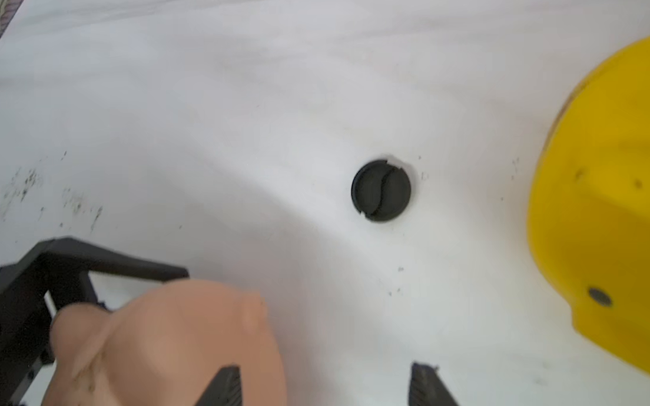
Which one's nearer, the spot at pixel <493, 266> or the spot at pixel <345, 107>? The spot at pixel <493, 266>
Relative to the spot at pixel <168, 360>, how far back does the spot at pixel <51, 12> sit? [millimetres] Around 237 millimeters
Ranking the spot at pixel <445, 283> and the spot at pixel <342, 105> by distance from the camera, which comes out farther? The spot at pixel <342, 105>
